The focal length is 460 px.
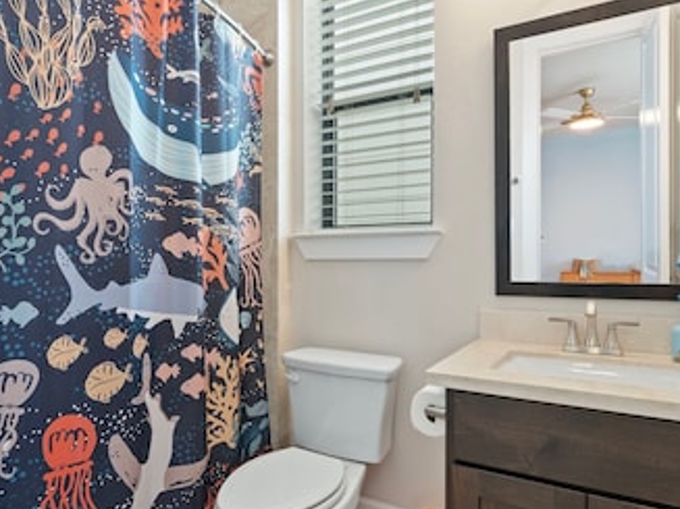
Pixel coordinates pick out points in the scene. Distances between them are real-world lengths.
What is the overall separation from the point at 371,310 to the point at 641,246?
2.96 ft

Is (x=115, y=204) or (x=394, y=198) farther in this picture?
(x=394, y=198)

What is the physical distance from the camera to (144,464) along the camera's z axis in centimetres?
131

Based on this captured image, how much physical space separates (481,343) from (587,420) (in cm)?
53

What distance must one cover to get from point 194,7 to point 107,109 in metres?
0.52

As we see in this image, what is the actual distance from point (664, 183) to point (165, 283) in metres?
1.48

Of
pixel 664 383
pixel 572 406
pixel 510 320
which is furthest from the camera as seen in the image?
pixel 510 320

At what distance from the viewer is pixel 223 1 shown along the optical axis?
6.75 feet

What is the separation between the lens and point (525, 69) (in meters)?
1.52

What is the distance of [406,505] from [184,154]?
1482mm

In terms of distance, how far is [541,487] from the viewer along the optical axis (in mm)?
1004

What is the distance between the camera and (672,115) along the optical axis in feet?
4.36

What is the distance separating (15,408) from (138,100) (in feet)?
2.83

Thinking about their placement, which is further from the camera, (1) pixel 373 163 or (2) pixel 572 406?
(1) pixel 373 163

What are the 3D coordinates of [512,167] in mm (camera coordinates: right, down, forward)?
(562, -281, 1530)

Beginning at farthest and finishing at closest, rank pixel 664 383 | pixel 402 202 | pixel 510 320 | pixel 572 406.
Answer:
pixel 402 202
pixel 510 320
pixel 664 383
pixel 572 406

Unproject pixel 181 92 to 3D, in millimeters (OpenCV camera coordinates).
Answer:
(-506, -514, 1493)

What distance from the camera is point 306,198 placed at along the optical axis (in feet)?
6.41

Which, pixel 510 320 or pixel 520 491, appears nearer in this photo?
pixel 520 491

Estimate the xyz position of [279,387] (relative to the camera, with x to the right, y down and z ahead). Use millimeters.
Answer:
(-251, 556, 1906)

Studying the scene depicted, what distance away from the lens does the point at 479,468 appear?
107cm

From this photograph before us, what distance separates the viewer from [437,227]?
1658mm

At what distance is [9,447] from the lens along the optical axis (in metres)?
1.02
